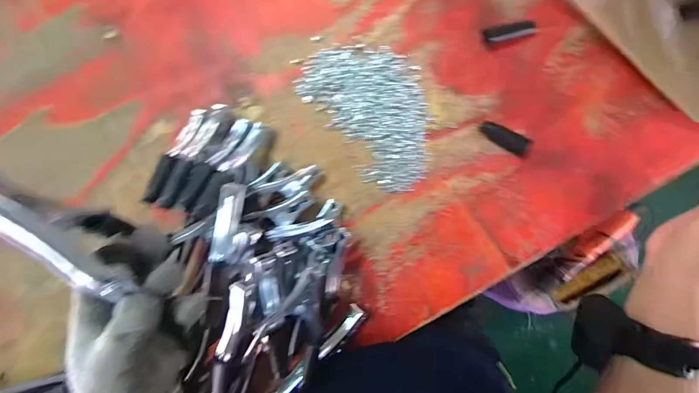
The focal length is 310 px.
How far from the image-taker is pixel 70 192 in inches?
19.01

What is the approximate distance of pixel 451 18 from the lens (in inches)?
15.91

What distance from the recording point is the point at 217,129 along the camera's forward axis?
1.324 ft

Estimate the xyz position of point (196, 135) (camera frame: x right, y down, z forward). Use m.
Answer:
(-0.196, -0.078, 0.401)

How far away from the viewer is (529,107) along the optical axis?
1.307 ft

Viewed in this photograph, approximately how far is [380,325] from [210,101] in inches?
15.59

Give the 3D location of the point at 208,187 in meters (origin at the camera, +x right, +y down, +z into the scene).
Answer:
(-0.165, -0.010, 0.366)

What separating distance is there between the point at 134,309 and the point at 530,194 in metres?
0.433

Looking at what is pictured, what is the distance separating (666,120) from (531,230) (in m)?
0.204

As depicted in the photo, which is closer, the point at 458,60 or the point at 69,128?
the point at 458,60

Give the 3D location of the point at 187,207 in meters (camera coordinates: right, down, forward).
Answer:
(-0.182, 0.012, 0.353)

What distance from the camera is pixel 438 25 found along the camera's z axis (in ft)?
1.331

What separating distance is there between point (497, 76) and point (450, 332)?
0.366 m

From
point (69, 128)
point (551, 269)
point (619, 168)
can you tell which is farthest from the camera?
point (551, 269)

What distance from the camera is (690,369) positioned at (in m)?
0.283

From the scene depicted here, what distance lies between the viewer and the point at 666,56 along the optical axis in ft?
1.221

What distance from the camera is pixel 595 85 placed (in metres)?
0.386

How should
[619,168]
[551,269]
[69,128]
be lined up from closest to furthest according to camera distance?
[619,168]
[69,128]
[551,269]

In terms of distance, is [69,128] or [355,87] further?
[69,128]

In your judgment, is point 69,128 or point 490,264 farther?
point 69,128

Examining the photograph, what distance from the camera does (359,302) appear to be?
418 millimetres

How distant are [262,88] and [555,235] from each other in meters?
0.434

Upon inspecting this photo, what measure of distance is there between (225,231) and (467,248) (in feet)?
0.974
